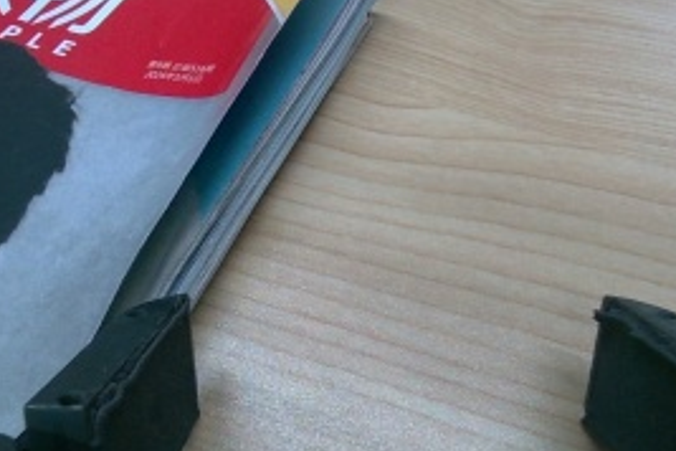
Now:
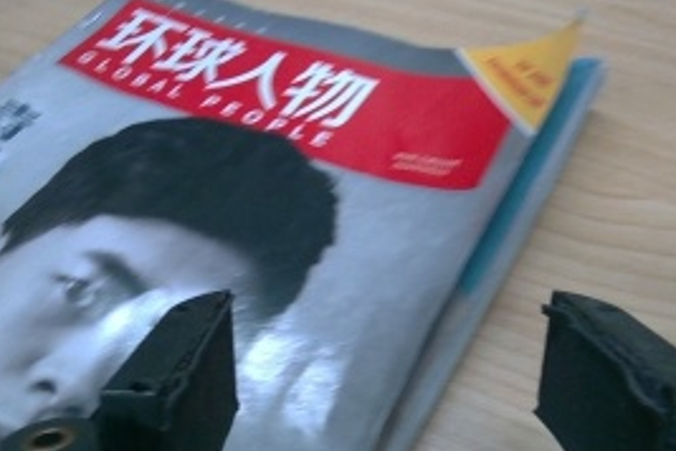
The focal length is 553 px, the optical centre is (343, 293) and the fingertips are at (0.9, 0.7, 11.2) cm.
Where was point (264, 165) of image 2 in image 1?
out of view
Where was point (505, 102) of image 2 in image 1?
out of view
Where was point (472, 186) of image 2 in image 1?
[220, 91]
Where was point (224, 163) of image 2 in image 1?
out of view
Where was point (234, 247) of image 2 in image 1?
out of view
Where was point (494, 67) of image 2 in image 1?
out of view
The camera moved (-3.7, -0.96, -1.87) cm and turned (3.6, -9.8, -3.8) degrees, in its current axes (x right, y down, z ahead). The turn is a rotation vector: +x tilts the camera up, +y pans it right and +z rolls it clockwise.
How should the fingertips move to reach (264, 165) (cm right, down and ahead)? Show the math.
Match in image 1: out of view, so can't triangulate
Depth by eye ~ 17.5 cm
Right of the camera = (x - centre x) * depth / focal length = (264 - 343) * 17.5 / 553 = -2.5 cm
Down from the camera = (y - centre y) * depth / focal length = (165 - 293) * 17.5 / 553 = -4.1 cm
Offset = (right, down, depth) - fingertips = (-2.5, -4.1, 17.5) - (0.9, 0.7, 11.2) = (-3.4, -4.8, 6.3) cm
Would closing now pinch that exact spot? no
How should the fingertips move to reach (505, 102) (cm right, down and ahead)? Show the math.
Match in image 1: out of view, so can't triangulate
Depth by eye ~ 17.4 cm
Right of the camera = (x - centre x) * depth / focal length = (505 - 343) * 17.4 / 553 = 5.1 cm
Down from the camera = (y - centre y) * depth / focal length = (102 - 293) * 17.4 / 553 = -6.0 cm
Offset = (right, down, depth) - fingertips = (5.1, -6.0, 17.4) - (0.9, 0.7, 11.2) = (4.2, -6.7, 6.2) cm
Would closing now pinch that exact spot? no
